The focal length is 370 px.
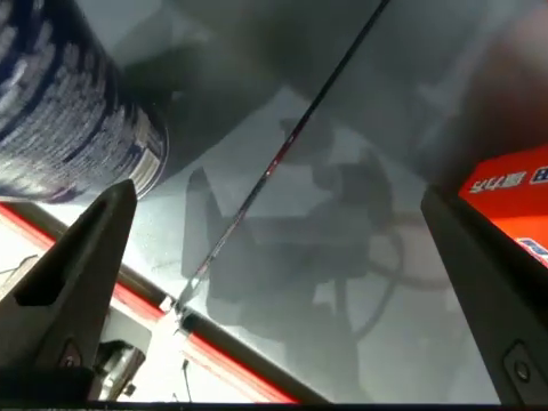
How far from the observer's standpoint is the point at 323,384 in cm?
20.0

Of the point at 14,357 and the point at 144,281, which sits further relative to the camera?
the point at 144,281

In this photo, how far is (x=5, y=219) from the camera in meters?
0.19

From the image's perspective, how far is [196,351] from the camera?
19.7cm

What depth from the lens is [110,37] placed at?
202 millimetres

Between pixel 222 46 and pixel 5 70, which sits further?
pixel 222 46

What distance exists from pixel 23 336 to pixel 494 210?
0.18m

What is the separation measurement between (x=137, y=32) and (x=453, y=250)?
0.19m

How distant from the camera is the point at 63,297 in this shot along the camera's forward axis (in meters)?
0.07

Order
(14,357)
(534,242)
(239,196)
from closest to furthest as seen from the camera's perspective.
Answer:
1. (14,357)
2. (534,242)
3. (239,196)

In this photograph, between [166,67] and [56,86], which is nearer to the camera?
[56,86]

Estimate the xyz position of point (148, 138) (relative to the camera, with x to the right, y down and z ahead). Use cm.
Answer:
(-5.6, -3.0, 16.8)

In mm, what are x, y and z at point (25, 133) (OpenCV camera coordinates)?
(-57, -17, 84)

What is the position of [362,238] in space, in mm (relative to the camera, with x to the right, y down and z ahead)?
(49, 18, 212)

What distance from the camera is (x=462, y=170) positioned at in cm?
22.3

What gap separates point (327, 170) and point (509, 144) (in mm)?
109

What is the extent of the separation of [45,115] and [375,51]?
0.19 m

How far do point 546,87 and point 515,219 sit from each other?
0.400 feet

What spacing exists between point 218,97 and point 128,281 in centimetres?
11.0

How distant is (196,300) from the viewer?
0.645 ft

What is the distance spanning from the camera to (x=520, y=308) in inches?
3.14

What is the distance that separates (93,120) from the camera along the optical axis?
10.9 cm

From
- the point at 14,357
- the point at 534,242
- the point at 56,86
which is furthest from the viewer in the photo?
the point at 534,242
